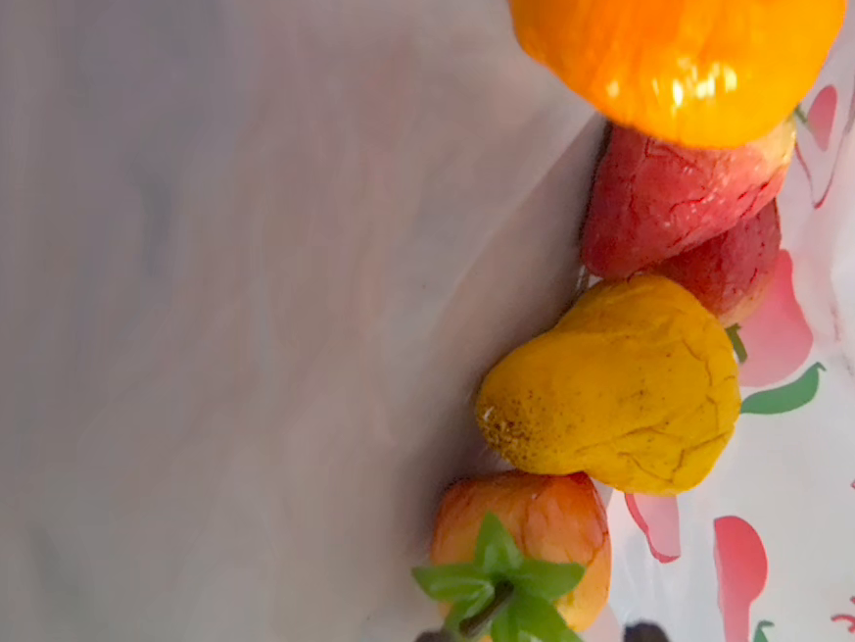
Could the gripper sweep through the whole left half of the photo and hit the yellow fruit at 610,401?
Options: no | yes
no
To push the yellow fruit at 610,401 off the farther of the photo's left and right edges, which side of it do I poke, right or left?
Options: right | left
right
